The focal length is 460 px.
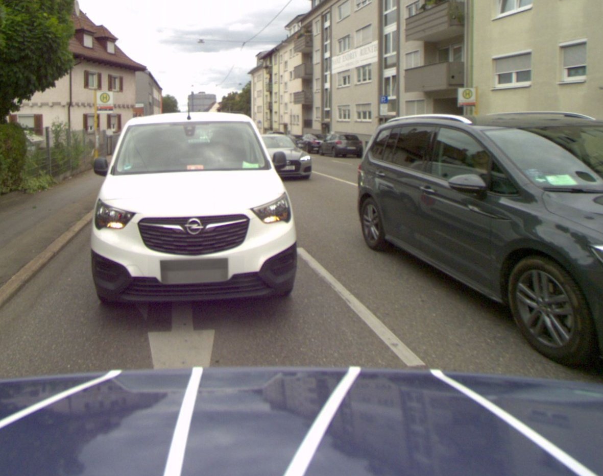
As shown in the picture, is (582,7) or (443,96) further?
(443,96)

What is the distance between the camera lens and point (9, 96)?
26.7ft

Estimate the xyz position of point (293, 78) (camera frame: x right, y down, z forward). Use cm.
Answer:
(-102, -1853, 5332)

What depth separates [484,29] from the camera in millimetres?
20795

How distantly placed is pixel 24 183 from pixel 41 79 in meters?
2.62

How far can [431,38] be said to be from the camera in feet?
79.0

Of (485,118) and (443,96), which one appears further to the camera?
(443,96)

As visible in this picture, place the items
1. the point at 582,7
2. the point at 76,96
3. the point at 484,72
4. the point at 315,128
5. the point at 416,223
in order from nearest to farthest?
the point at 416,223 → the point at 582,7 → the point at 484,72 → the point at 76,96 → the point at 315,128

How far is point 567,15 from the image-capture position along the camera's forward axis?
16.8 m

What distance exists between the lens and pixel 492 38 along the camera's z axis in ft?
66.8

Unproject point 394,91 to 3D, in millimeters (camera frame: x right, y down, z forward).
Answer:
(5666, -9267, 29956)

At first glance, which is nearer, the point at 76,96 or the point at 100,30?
the point at 76,96

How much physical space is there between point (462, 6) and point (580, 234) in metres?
21.6

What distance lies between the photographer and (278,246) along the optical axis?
3.86m

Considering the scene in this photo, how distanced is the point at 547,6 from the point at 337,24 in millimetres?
23201

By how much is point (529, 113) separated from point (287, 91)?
135 feet

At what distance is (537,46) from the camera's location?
59.7 ft

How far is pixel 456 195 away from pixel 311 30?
145 feet

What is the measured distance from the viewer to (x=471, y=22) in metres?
21.6

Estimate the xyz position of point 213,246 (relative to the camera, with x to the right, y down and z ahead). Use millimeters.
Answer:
(-684, 67, 3565)

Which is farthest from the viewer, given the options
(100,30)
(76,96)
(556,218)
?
(100,30)

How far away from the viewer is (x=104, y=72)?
94.9 feet

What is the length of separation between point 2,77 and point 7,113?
142cm
